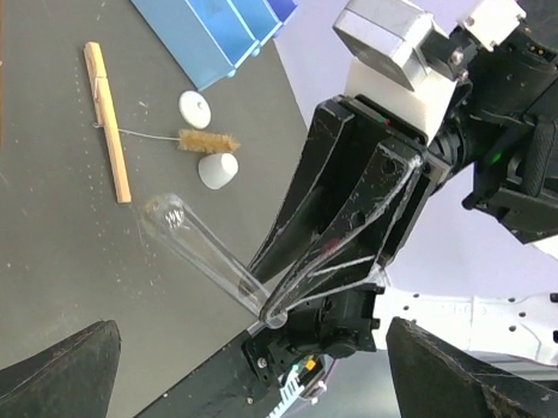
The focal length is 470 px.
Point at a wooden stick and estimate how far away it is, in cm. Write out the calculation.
Location: (93, 59)
Endpoints: (91, 42), (123, 201)
Apparent span = sqrt((123 - 91)^2 + (201 - 42)^2) = 162 px
Real span ≈ 17.7 cm
Depth = focal length * real span / apparent span = 470 * 17.7 / 162 = 51.4 cm
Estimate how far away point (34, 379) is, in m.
0.095
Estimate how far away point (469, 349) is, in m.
0.510
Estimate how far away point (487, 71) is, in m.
0.261
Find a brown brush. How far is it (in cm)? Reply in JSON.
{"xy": [192, 140], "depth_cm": 59.1}
